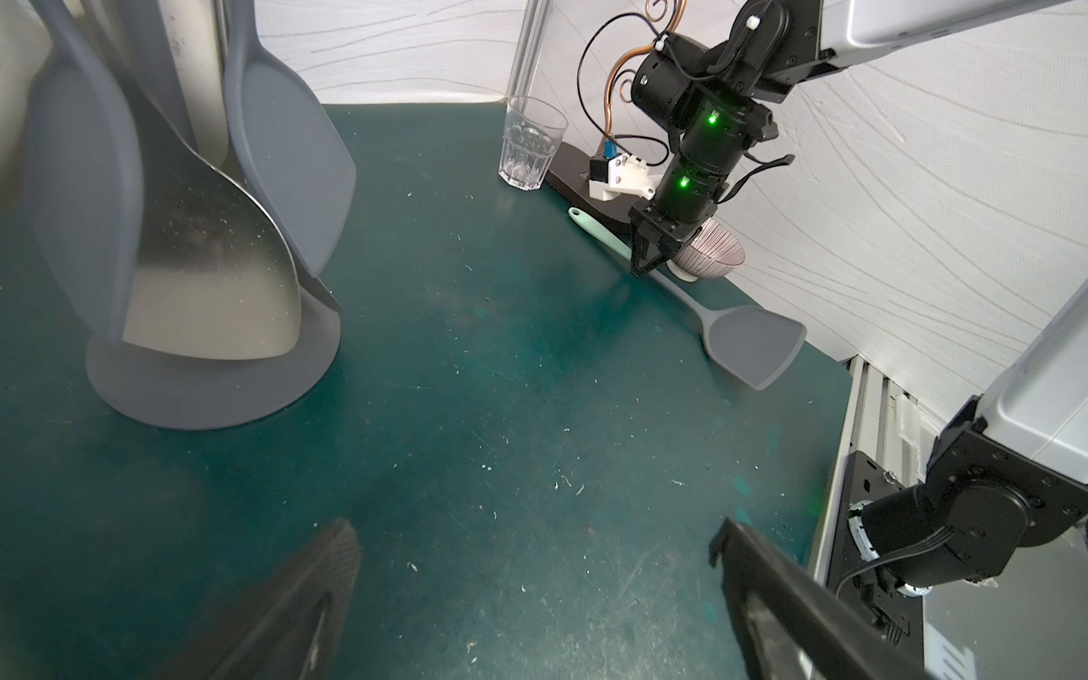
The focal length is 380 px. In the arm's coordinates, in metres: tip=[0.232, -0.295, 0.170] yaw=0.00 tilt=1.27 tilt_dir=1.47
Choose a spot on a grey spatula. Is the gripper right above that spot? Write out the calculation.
Grey spatula: pixel (753, 341)
Going straight down, the gripper lands at: (442, 644)
Offset right in the image ≈ 0.303 m
Offset up in the image ≈ 0.266 m
Image right, in the arm's axes = (cos(yaw), sin(yaw)) = (cos(0.00), sin(0.00)) = (1.000, 0.000)
Image up, in the arm's axes = (-sin(yaw), cos(yaw)) = (0.000, 1.000)
Move = offset right * image right + offset up * image up = 0.303 * (1.000, 0.000) + 0.266 * (0.000, 1.000) = (0.303, 0.266) m
New position = tip + move = (0.232, -0.295) + (0.303, 0.266) = (0.535, -0.029) m
Distance to move = sqrt(0.303^2 + 0.266^2) = 0.403 m
Lined up (within 0.02 m)? 0.403 >= 0.02, so no
